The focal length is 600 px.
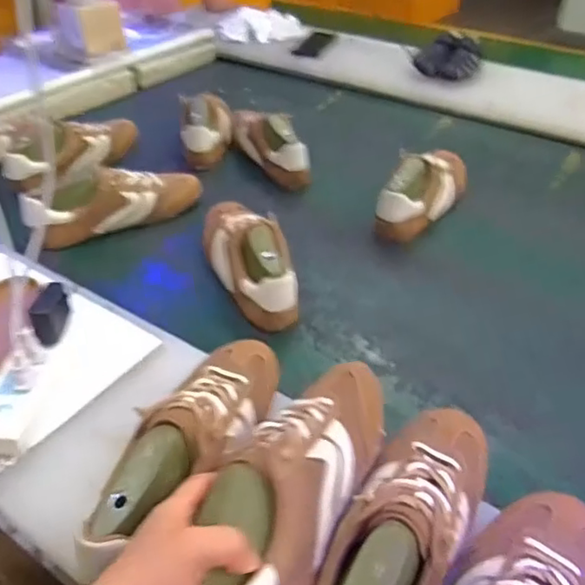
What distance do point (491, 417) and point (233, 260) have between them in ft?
1.22

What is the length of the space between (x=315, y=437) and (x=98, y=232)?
1.902ft

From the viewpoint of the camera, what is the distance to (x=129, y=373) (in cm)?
63.8

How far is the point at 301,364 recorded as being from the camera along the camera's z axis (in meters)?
0.73

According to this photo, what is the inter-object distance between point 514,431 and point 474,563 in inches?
8.57

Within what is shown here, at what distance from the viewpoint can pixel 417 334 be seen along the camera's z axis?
0.76m

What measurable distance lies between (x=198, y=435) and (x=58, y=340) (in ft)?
0.78

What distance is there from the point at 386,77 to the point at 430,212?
55.5 cm

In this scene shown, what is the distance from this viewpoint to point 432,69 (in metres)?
1.33

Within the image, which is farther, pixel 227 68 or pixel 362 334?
pixel 227 68

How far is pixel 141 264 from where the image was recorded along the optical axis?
0.89m

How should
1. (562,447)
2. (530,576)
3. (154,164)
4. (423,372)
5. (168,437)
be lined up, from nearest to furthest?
(530,576)
(168,437)
(562,447)
(423,372)
(154,164)

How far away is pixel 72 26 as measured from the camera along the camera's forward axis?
1.30 m

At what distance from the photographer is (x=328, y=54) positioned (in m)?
1.47

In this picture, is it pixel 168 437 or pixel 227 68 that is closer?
pixel 168 437

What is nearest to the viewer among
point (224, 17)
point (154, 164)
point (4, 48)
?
point (154, 164)

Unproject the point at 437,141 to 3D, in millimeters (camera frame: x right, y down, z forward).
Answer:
(293, -304, 1212)

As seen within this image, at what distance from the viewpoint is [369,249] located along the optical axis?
0.92 metres

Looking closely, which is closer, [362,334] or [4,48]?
[362,334]

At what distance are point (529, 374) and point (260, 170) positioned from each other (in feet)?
2.09

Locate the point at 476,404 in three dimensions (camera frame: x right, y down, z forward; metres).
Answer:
(0.202, 0.123, 0.661)

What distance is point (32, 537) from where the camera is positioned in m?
0.52

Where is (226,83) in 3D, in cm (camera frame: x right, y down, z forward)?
(-16.5, -52.0, 149.6)
